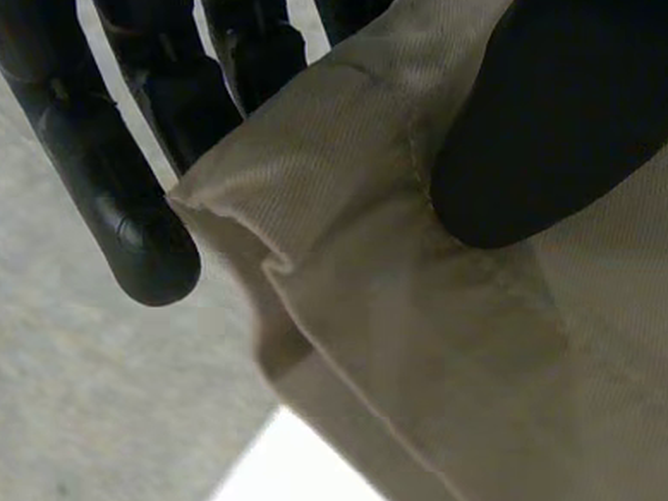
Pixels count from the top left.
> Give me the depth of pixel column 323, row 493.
It's about 37.8 cm away.
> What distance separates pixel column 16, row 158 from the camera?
Its depth is about 53.8 cm.
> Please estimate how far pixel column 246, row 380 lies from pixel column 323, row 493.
It comes to 21.4 cm.
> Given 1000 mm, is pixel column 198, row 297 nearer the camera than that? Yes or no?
Yes.
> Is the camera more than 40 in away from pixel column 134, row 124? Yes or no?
No.
